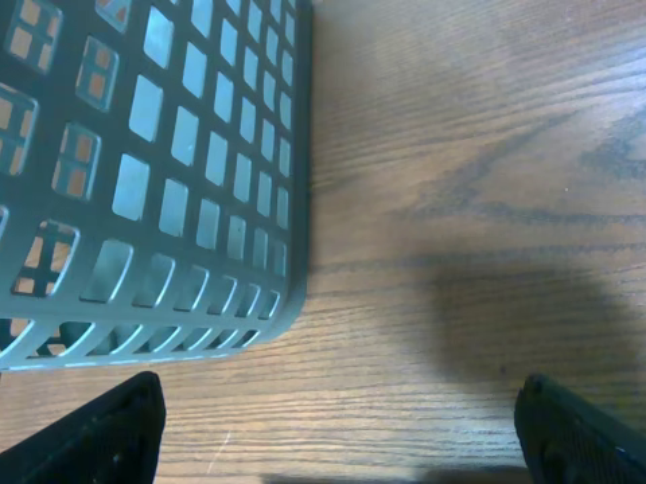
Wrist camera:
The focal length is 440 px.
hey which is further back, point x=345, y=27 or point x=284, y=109 point x=345, y=27
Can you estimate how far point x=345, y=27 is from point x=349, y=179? 141 millimetres
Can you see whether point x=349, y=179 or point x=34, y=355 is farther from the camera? point x=349, y=179
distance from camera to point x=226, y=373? 337 millimetres
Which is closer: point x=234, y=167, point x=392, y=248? point x=234, y=167
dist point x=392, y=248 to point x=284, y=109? 121 millimetres
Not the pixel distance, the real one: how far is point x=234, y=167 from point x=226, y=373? 176 millimetres
